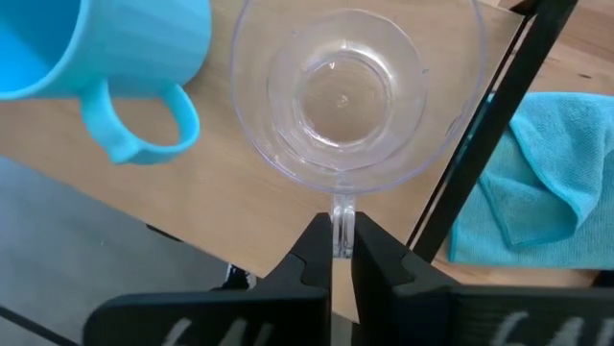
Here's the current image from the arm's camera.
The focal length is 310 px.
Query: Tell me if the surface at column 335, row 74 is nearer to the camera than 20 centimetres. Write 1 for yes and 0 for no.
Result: 1
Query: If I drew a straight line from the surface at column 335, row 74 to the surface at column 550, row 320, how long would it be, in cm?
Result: 15.4 centimetres.
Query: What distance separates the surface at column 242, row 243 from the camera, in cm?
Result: 20.5 centimetres.
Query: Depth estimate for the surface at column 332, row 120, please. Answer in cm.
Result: 17.6 centimetres.
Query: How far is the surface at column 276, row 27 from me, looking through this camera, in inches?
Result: 6.8 inches.
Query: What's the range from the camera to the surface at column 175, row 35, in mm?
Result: 140 millimetres.
